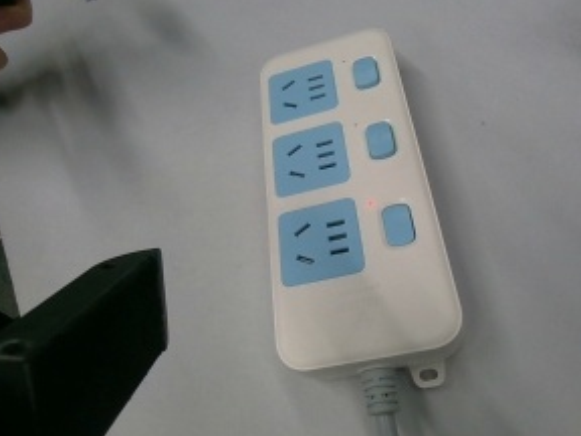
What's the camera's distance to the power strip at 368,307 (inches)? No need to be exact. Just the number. 6
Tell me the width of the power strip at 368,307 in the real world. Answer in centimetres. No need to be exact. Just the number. 7
